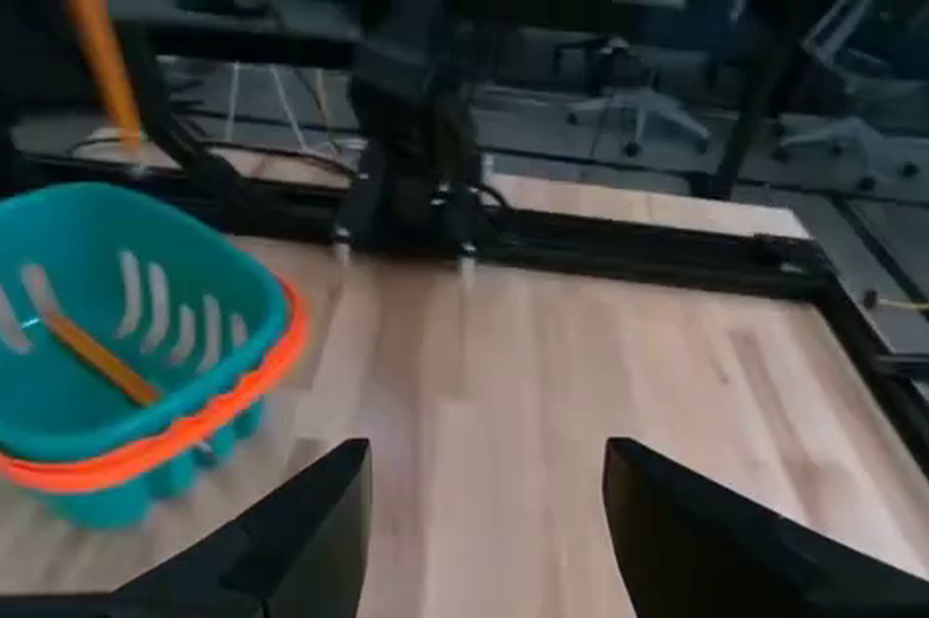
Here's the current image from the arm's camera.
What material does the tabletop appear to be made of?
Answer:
The tabletop appears to be made of wood.
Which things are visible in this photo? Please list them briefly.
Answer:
A basket, orange stick-like objects, a wooden tabletop, black gripper jaws, a black frame, cables and chair bases.
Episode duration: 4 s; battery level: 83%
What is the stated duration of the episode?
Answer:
4 s
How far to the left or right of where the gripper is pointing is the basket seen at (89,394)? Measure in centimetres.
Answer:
For the basket seen at (89,394): 22.2 centimetres left.
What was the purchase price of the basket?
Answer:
The photo cannot show that.
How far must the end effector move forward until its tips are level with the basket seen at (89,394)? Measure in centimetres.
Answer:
The basket seen at (89,394): 25.9 centimetres.
